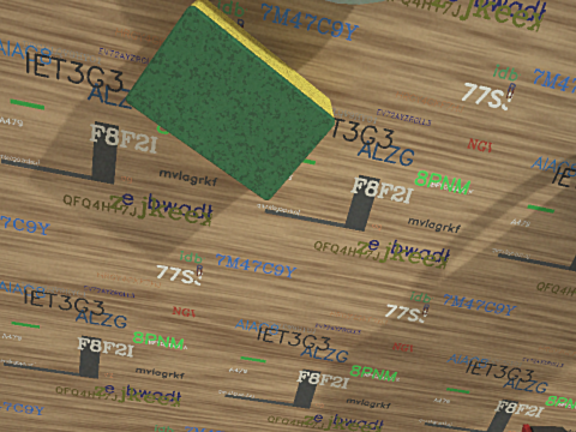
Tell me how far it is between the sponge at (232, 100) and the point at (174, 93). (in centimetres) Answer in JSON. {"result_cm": 2.8}
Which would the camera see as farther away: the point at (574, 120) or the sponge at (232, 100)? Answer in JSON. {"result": "point at (574, 120)"}
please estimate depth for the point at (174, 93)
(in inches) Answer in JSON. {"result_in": 11.0}
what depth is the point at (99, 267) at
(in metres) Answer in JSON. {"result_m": 0.370}
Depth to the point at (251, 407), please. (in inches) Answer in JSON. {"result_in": 16.8}
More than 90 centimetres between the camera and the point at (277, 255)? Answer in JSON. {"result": false}
